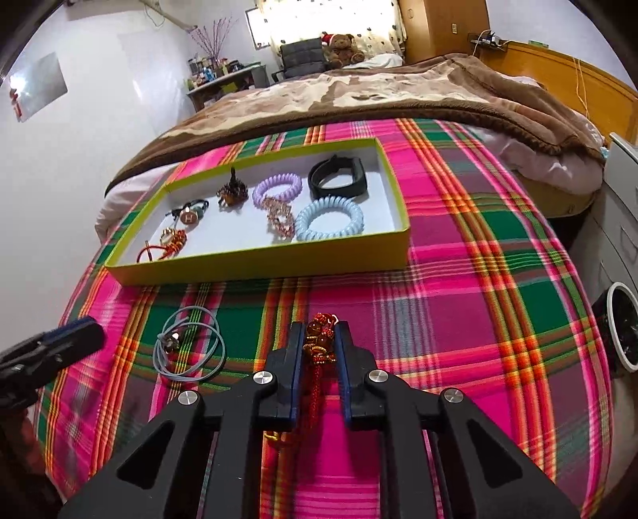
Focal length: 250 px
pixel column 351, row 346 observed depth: 3.9 inches.
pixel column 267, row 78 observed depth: 73.5 inches.
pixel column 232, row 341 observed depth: 5.7 inches.
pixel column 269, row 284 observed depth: 6.7 inches.
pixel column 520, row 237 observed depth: 5.7 inches.
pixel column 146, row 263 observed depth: 6.4 inches.
